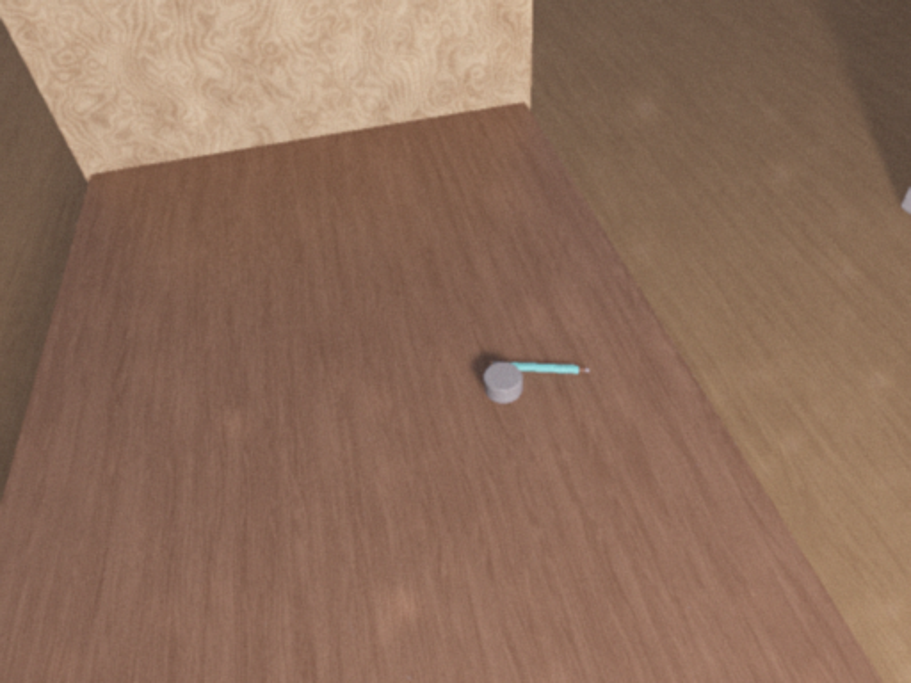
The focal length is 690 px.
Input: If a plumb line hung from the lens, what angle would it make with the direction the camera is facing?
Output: 44°.
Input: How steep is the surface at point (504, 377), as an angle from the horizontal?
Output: 0°.
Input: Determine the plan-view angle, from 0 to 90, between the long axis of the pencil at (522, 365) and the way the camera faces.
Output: 80°.
